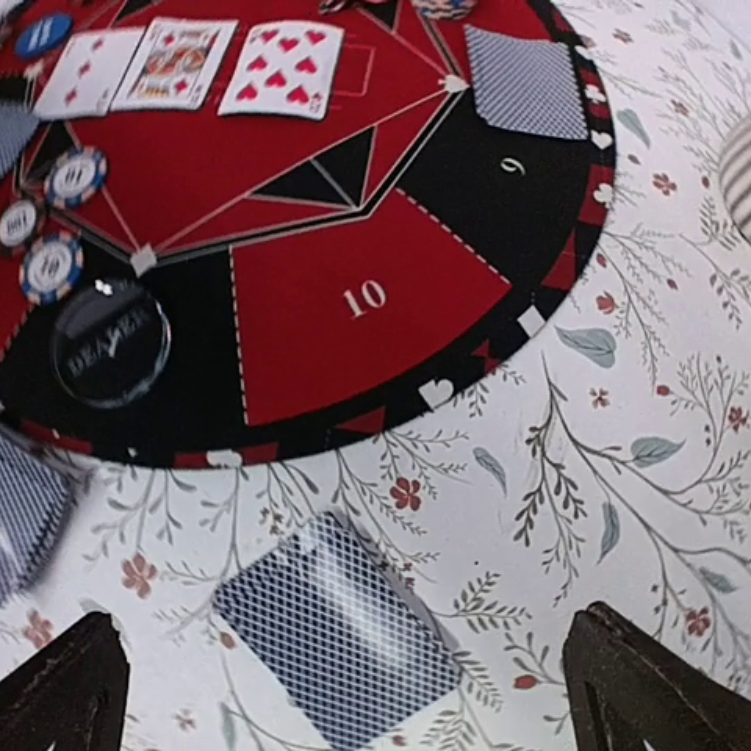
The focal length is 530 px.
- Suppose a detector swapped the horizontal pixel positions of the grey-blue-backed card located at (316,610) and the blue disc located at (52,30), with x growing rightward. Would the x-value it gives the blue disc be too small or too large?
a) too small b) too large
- b
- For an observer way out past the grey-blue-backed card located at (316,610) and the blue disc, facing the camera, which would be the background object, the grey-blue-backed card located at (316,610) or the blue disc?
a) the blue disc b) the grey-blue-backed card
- b
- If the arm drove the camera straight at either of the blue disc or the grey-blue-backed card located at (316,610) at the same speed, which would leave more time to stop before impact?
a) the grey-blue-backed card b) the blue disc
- b
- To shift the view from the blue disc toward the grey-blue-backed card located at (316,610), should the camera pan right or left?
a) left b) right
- b
